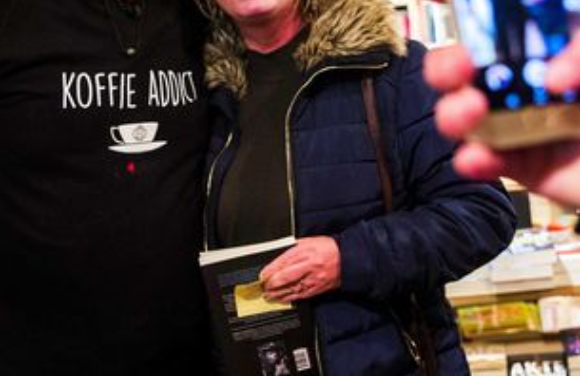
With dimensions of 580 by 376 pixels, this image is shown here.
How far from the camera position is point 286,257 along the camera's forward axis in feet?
5.11

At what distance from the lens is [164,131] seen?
1.71 meters

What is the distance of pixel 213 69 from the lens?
1.74 meters

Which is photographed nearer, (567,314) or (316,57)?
(316,57)

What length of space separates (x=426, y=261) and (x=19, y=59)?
2.40 feet

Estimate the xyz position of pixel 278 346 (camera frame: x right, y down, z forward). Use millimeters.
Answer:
(-18, 247, 1606)

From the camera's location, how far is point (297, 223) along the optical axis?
162 centimetres

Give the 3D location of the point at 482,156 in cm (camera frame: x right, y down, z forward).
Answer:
(12, -2, 63)

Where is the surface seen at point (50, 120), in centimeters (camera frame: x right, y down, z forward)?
(-39, -11, 165)

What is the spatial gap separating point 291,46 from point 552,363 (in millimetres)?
1681

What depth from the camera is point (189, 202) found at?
5.63 ft

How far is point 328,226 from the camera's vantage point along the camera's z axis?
1.63 metres

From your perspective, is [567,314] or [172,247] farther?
[567,314]

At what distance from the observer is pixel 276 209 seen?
1632mm

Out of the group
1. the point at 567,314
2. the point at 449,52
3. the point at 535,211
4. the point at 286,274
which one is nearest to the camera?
the point at 449,52

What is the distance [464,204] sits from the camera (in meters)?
1.64

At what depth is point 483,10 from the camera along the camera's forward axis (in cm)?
67

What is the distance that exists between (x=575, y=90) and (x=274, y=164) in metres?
1.06

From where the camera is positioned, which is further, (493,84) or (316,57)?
(316,57)

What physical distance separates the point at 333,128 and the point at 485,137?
1.00 m

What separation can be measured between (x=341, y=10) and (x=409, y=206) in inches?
13.5

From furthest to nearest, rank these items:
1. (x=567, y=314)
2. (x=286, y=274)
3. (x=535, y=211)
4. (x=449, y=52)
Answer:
(x=535, y=211) > (x=567, y=314) > (x=286, y=274) > (x=449, y=52)

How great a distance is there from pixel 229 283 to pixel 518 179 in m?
0.97
